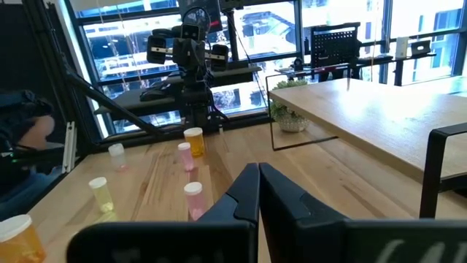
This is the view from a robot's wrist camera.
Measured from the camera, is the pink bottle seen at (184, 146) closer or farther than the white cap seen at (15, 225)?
farther
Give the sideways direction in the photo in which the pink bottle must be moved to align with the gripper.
right
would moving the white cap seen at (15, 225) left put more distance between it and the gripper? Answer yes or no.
yes
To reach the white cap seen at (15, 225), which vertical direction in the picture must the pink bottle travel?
down
